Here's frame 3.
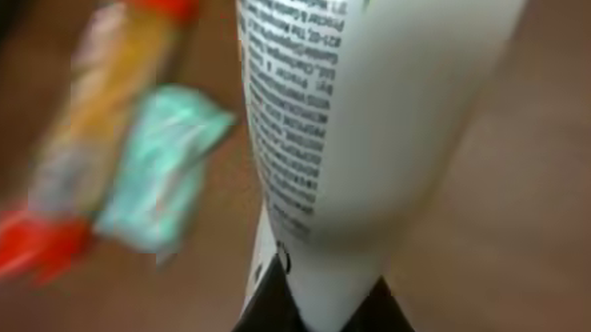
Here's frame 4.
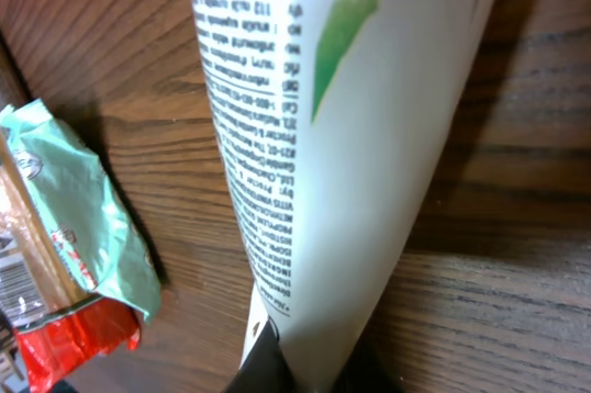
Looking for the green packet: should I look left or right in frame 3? left
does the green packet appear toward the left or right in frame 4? left
